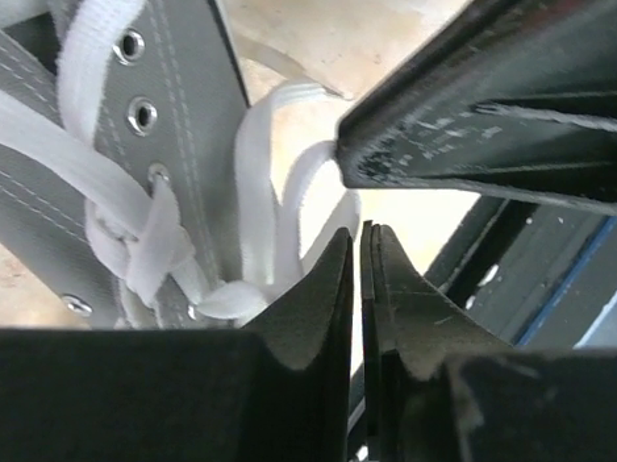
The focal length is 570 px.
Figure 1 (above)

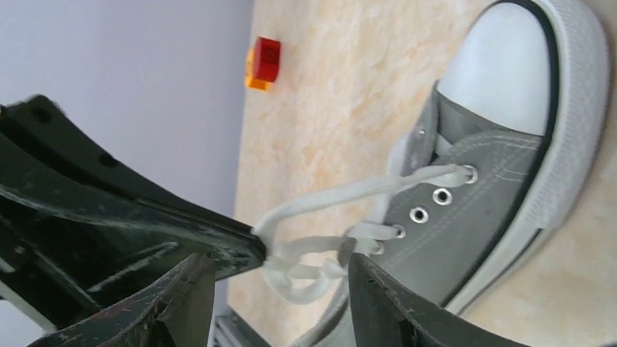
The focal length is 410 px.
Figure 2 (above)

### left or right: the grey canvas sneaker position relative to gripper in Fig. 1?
Left.

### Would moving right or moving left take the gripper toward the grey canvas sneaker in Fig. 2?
Right.

